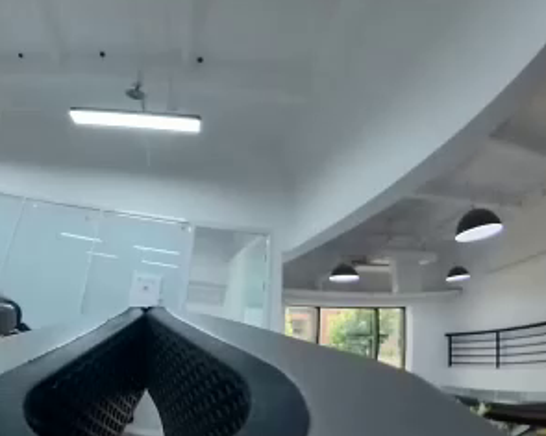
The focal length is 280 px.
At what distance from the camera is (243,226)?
10.062 ft

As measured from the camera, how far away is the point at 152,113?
6.062ft

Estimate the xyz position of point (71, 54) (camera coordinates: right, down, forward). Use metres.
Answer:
(-1.818, -1.562, 1.864)

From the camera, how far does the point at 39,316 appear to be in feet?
6.739

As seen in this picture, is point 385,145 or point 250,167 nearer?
point 385,145

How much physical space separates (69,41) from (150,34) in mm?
823

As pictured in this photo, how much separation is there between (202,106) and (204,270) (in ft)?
5.942

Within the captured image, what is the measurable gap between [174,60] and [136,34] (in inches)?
17.21

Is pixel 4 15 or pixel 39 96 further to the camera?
pixel 39 96

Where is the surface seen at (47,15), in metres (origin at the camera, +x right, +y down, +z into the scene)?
(-1.802, -1.748, 1.440)

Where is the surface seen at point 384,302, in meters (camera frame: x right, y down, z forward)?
(2.366, 1.758, 6.199)

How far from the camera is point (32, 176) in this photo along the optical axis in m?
2.337

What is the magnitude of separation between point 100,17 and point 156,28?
507mm

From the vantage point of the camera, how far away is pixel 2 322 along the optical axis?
0.147 metres

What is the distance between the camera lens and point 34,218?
88.64 inches

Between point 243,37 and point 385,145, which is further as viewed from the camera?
point 243,37

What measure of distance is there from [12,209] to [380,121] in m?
3.548

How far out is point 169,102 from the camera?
2628 mm

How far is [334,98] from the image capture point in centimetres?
234.0

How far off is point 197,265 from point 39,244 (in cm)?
173.9

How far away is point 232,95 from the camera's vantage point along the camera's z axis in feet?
8.718
